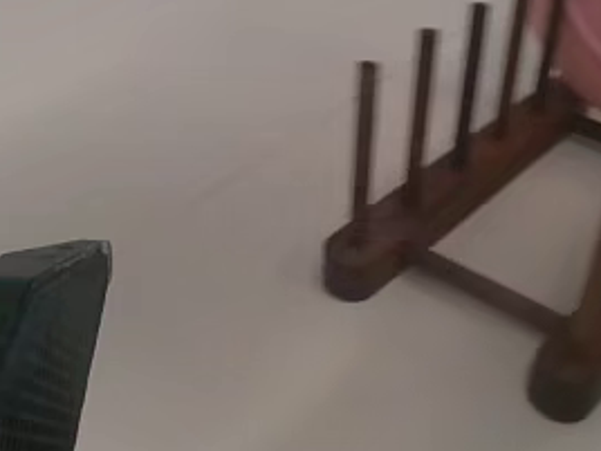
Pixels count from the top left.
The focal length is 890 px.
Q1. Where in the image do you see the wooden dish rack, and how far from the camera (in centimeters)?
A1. x=546, y=185, 37.3 cm

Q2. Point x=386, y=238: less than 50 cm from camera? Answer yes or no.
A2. Yes

